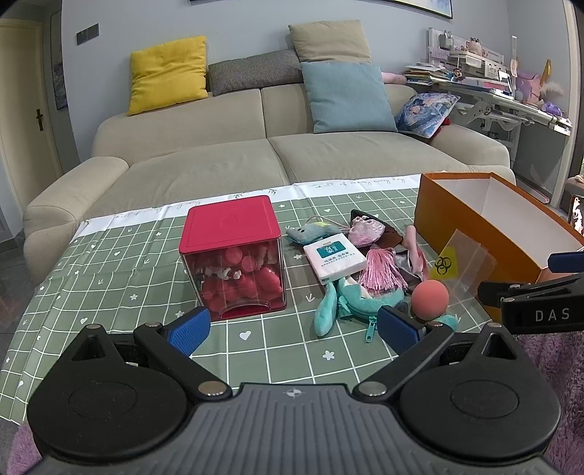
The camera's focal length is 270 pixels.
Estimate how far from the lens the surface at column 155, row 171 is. 977 millimeters
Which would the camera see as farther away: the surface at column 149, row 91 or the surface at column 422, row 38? The surface at column 422, row 38
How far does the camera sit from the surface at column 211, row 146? 1180 millimeters
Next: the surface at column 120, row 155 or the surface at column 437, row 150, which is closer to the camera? The surface at column 437, row 150
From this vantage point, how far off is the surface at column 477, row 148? 925 millimeters
